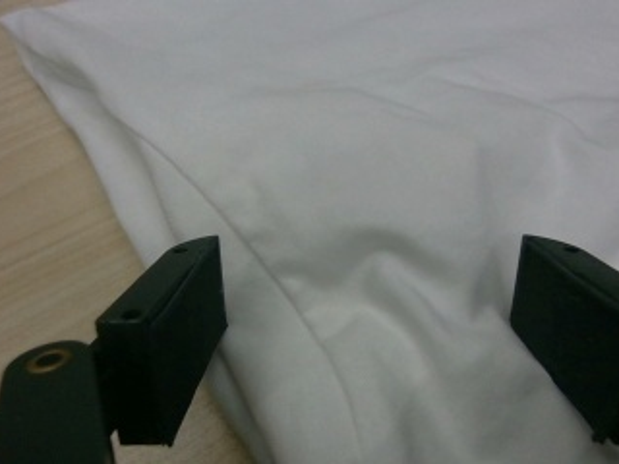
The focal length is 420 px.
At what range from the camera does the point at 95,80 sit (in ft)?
0.532

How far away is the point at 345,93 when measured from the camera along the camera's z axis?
0.481ft

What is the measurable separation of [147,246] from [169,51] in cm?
9.8

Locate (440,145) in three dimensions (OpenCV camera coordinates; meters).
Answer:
(0.040, -0.026, 0.126)

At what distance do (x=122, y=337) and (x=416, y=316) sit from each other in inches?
2.33

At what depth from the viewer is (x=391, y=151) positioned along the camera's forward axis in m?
0.125

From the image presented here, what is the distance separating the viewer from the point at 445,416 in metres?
0.081

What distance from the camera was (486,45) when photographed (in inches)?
6.35

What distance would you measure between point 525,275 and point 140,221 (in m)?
0.103

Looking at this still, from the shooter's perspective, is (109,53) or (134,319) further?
(109,53)

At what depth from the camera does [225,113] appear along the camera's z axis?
14.2cm

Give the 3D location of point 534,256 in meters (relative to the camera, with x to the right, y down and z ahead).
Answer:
(0.047, 0.005, 0.085)

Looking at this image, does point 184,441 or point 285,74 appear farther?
point 285,74

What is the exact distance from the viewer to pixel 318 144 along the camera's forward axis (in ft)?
0.420

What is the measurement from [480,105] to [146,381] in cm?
12.9

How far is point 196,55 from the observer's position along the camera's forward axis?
0.172 meters

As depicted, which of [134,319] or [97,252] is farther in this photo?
[97,252]
